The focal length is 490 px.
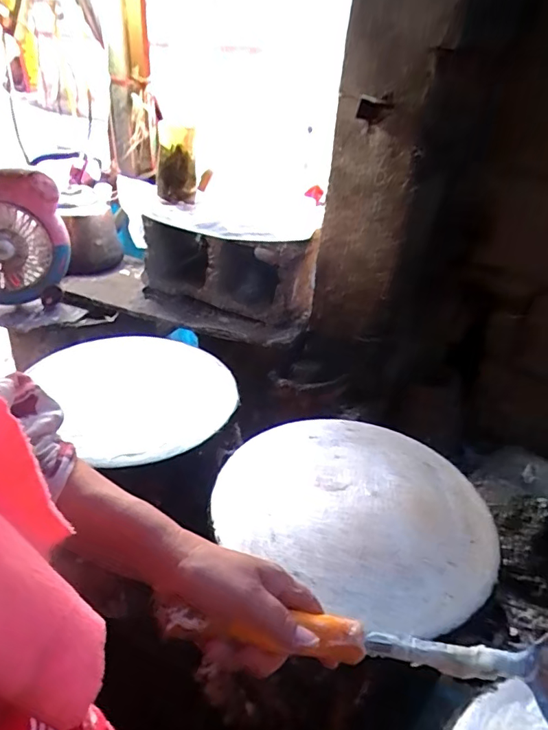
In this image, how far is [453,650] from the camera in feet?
1.236

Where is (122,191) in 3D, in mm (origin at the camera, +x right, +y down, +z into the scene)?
(-345, -397, 1121)

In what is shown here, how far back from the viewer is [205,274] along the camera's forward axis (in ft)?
3.657

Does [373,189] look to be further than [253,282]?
No

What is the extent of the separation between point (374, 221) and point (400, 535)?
60.7cm

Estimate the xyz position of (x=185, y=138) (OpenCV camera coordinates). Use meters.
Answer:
(-0.188, -0.480, 1.040)

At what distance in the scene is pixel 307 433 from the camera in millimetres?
807

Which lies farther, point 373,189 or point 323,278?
point 323,278

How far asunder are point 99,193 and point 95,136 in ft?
0.762

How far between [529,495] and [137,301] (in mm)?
917

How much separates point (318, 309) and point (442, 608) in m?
0.739

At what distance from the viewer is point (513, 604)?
0.781 meters

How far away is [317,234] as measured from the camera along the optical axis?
1.107m

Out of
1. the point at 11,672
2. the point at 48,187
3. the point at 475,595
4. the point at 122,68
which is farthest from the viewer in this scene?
the point at 122,68

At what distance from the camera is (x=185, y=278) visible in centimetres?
114.6

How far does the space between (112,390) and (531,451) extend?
89.1cm

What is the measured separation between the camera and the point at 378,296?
1.043 m

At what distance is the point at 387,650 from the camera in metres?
0.369

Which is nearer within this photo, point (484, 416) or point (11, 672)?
point (11, 672)

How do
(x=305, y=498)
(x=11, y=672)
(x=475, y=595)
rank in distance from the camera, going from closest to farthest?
(x=11, y=672) → (x=475, y=595) → (x=305, y=498)

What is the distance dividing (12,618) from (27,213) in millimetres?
977

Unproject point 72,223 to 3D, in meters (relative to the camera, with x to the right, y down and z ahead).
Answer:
(-0.478, -0.337, 1.167)

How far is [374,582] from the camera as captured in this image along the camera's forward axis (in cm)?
57.1
